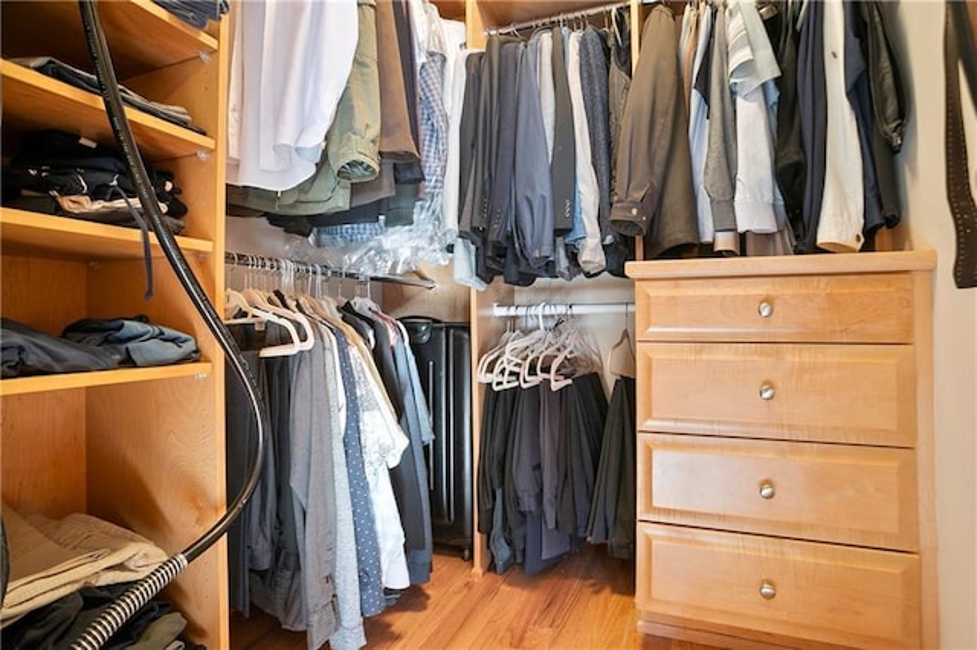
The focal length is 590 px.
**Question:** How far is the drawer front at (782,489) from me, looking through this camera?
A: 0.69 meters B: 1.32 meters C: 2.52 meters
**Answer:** B

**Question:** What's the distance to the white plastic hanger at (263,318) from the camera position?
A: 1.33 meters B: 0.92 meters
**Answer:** A

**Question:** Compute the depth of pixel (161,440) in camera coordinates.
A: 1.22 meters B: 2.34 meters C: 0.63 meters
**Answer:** A

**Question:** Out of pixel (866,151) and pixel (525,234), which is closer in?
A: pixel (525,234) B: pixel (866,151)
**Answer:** B

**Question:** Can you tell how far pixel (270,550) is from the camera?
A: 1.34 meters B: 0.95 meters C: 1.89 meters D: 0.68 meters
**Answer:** A

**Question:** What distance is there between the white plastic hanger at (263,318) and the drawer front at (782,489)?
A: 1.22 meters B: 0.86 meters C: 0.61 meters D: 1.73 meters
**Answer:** A

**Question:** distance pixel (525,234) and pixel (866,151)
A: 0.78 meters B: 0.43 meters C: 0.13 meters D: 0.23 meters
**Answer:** A

